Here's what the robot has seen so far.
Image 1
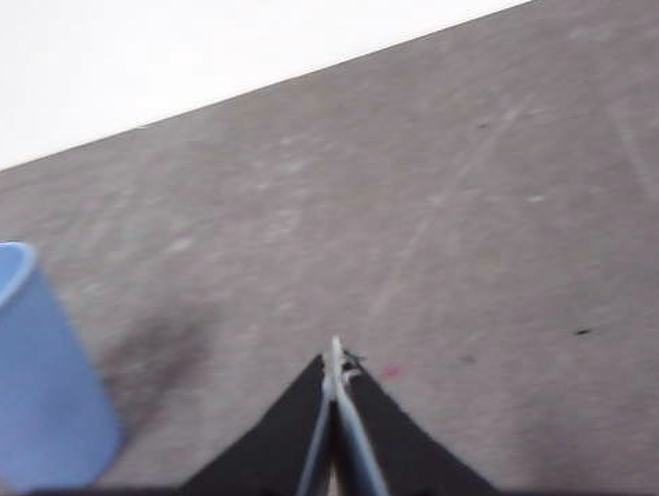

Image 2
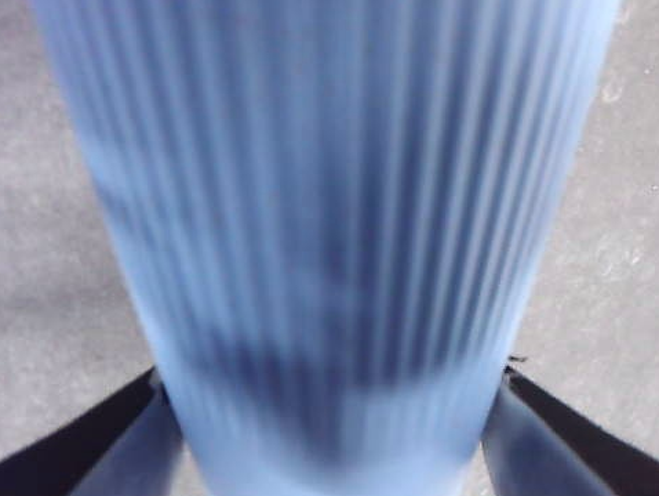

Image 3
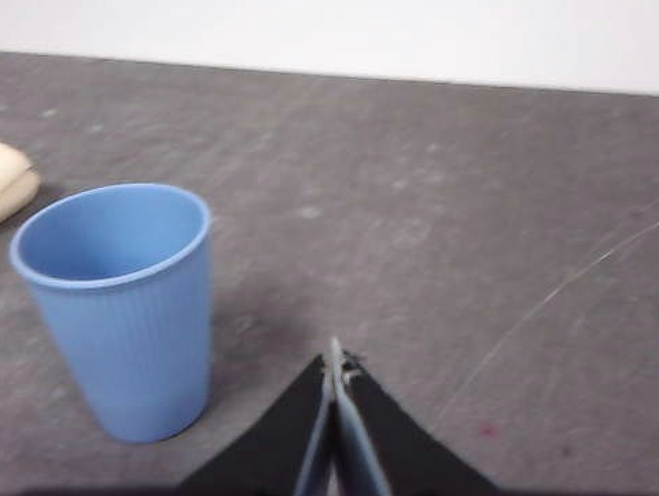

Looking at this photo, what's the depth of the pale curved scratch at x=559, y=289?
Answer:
about 40.2 centimetres
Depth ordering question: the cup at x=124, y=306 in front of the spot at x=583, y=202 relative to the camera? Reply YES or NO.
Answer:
YES
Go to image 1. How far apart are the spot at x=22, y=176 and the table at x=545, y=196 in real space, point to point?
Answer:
about 61.9 centimetres
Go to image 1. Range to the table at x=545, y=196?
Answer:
about 37.7 centimetres
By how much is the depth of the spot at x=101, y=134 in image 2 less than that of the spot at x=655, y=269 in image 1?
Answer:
23.3 centimetres
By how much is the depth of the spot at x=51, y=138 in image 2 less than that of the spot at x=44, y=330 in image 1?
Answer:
10.6 centimetres
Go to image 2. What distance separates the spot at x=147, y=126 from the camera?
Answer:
about 6.2 centimetres
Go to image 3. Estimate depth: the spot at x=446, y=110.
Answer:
about 65.8 centimetres
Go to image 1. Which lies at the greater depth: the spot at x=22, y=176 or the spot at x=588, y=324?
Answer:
the spot at x=22, y=176
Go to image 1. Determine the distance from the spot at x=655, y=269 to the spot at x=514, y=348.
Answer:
about 8.2 centimetres
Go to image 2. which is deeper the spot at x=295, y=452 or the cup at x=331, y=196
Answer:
the spot at x=295, y=452
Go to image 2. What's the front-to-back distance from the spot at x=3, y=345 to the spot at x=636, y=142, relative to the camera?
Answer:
about 14.3 centimetres
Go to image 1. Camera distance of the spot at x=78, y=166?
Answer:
about 71.1 centimetres
